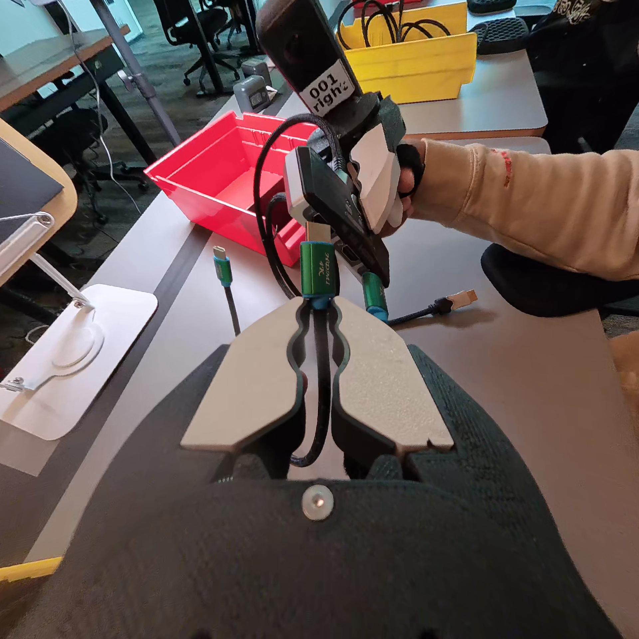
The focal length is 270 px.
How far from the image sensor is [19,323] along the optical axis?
148.3cm

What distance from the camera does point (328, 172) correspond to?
14.7 cm

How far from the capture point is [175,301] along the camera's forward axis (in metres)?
0.426

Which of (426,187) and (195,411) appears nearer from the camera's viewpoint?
(195,411)

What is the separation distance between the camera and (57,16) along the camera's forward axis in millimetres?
3389

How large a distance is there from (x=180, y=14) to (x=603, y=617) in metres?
3.904

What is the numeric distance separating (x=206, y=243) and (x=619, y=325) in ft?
4.242

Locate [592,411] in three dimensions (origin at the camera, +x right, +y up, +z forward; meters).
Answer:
(0.267, -0.090, 0.262)

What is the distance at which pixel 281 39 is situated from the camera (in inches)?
7.29

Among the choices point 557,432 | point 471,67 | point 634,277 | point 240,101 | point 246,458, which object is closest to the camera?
point 246,458

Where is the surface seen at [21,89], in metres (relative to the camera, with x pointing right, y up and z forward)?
(-1.250, 0.967, 1.124)

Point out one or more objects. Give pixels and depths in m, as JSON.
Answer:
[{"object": "red bin", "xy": [221, 172], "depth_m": 0.540}]

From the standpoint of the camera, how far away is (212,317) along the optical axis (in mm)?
396

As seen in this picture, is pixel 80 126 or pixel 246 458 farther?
pixel 80 126

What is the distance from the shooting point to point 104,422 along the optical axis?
337 mm

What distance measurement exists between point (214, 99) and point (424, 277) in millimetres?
3392

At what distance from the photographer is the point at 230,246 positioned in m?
0.470

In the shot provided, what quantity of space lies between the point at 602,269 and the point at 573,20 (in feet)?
2.369
